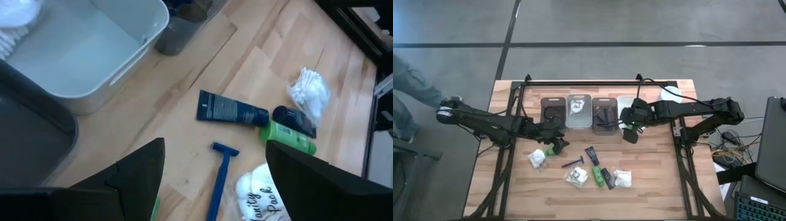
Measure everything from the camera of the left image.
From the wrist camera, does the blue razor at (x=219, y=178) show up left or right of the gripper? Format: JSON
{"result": "right"}
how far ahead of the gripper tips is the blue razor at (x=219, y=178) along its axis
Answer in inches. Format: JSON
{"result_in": 4.3}
